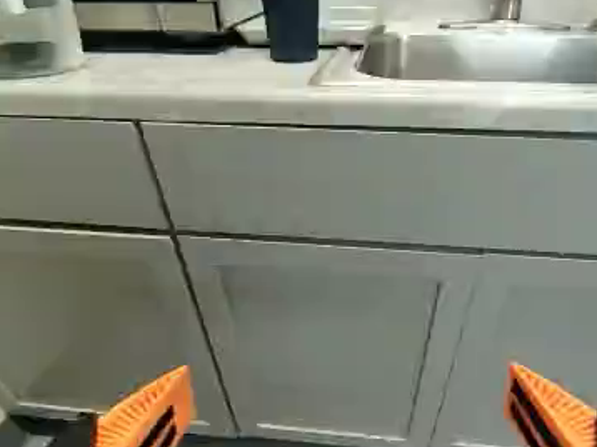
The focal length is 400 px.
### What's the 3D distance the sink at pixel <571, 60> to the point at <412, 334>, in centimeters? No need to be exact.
Estimated: 64 centimeters.

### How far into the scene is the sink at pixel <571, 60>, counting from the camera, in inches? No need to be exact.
The depth is 31 inches.

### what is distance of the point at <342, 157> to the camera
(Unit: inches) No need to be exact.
It's roughly 19 inches from the lens.

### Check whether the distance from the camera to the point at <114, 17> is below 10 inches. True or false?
false

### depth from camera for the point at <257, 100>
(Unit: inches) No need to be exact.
Roughly 20 inches.

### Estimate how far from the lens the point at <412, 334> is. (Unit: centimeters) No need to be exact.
Roughly 59 centimeters.

